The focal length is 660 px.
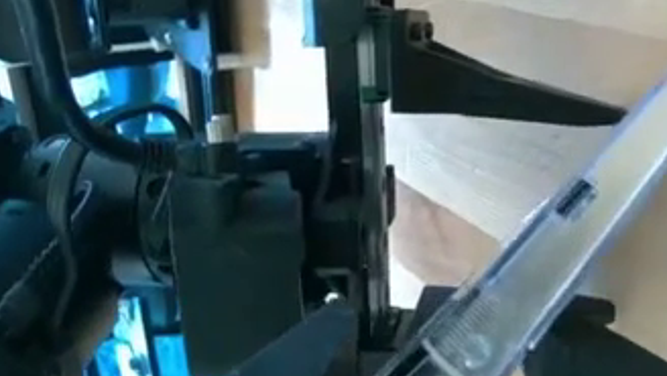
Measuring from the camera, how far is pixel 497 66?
253 mm

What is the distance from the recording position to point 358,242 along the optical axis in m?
0.185

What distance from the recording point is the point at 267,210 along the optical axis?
170 millimetres

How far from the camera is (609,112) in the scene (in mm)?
194

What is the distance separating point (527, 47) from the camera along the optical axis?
0.236 meters

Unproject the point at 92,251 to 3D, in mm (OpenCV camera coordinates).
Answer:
(-71, 19, 199)

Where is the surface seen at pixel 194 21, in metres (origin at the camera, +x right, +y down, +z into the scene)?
(-0.105, -0.126, 0.517)

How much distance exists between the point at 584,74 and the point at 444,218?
110 millimetres

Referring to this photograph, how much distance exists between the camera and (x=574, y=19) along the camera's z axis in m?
0.215

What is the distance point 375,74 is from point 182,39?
391mm

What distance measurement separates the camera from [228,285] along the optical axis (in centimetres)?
17.0

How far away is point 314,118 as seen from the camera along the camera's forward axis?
415 mm

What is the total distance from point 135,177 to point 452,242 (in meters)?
0.156

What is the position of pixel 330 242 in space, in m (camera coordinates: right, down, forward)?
(0.000, 0.015, 0.183)

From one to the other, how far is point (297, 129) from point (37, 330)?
0.927 ft

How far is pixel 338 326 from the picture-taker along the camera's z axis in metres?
0.095

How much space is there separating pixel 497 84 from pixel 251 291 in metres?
0.092
